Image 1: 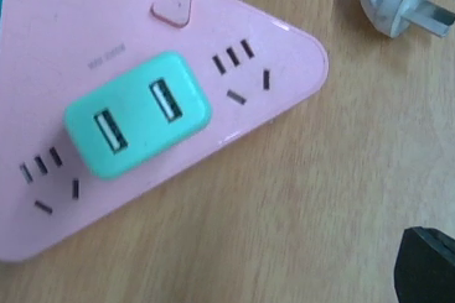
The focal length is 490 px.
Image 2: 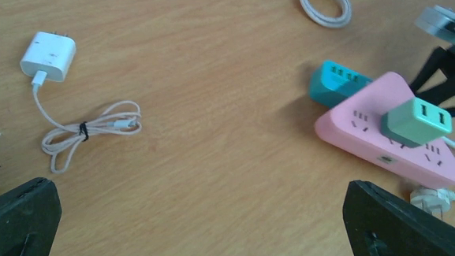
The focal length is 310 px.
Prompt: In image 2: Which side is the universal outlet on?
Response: right

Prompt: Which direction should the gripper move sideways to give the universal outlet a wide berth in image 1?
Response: right

